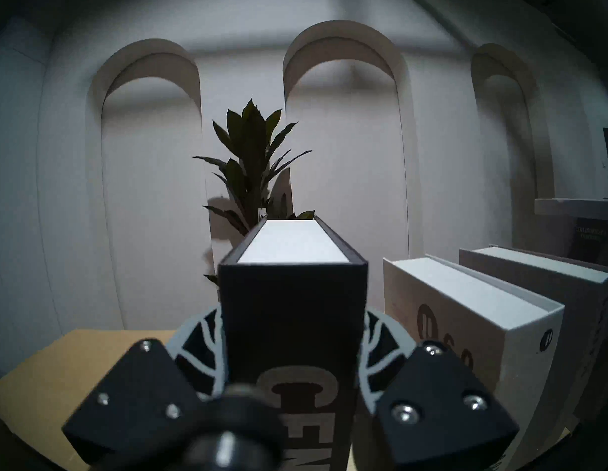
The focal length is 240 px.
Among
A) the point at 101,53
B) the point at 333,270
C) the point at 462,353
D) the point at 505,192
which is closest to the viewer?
the point at 333,270

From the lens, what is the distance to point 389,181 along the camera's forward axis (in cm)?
164.2

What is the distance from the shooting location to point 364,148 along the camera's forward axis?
5.271ft

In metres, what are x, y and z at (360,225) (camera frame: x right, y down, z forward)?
(0.389, -0.072, 1.659)

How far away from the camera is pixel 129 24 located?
119.2 cm

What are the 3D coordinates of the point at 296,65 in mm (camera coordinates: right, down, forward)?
(-42, -1136, 1516)

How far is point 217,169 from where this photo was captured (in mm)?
1384

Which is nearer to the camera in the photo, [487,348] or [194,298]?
[487,348]

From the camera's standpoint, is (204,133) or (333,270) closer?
(333,270)

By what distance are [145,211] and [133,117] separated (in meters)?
0.66

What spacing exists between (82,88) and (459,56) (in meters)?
2.53

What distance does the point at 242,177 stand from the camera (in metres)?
1.15

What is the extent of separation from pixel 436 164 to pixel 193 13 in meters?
1.80

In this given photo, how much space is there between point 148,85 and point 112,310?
5.171ft

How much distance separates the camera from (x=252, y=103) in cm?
100.8

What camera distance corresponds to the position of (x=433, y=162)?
4.790 feet

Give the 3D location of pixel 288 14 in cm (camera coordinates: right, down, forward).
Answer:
(-8.4, -136.8, 129.4)

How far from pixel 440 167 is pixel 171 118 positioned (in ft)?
5.79

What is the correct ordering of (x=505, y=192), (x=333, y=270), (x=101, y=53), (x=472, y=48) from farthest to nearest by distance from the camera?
(x=505, y=192) → (x=472, y=48) → (x=101, y=53) → (x=333, y=270)

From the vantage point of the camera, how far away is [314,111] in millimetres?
1558

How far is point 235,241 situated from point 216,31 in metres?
1.30

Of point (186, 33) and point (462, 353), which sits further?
point (186, 33)

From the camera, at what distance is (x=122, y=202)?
1488mm
